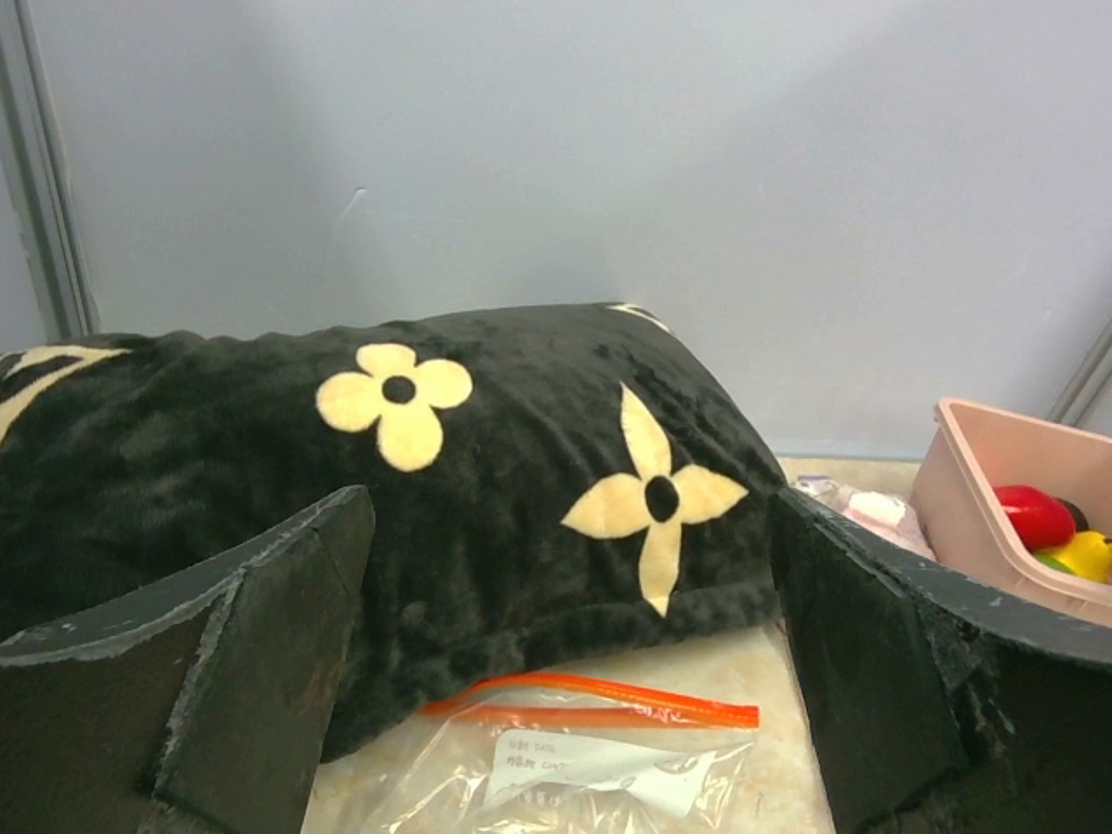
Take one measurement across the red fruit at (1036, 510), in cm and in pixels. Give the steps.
Real span ≈ 6.4 cm
Opposite edges: (1022, 485), (1056, 545)
Span in the image = √((1056 - 1022)² + (545 - 485)²) = 69 px
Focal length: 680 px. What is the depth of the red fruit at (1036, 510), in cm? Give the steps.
Depth = focal length · real span / span in the image = 680 · 6.4 / 69 = 63.1 cm
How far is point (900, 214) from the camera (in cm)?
74.4
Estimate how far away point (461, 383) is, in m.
0.457
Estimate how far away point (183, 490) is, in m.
0.357
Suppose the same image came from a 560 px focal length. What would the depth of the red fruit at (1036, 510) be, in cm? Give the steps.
Depth = focal length · real span / span in the image = 560 · 6.4 / 69 = 51.9 cm
